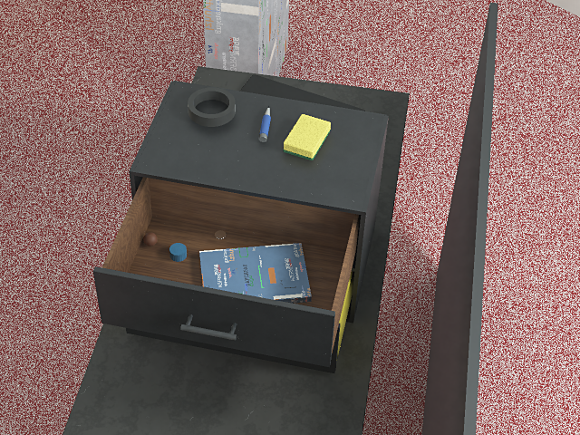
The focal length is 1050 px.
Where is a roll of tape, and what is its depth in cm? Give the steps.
Position in the image: (211, 118)
Opposite edges: (188, 106), (235, 106)
Size in the image = 235 − 188 = 47 px
Actual size ≈ 9.9 cm
Depth = focal length × actual size / size in the image = 1050 × 9.9 / 47 = 221.2 cm
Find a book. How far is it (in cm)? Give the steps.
Position in the image: (258, 272)
Opposite edges: (202, 280), (306, 272)
Size in the image = √((306 − 202)² + (280 − 272)²) = 104 px
Actual size ≈ 21.0 cm
Depth = focal length × actual size / size in the image = 1050 × 21.0 / 104 = 212.0 cm
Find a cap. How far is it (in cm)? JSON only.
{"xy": [178, 252], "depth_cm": 215.6}
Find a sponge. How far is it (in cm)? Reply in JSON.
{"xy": [306, 137], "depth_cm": 215.3}
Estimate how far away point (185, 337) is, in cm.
202.6
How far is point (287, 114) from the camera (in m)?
2.24
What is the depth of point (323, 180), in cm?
210.3
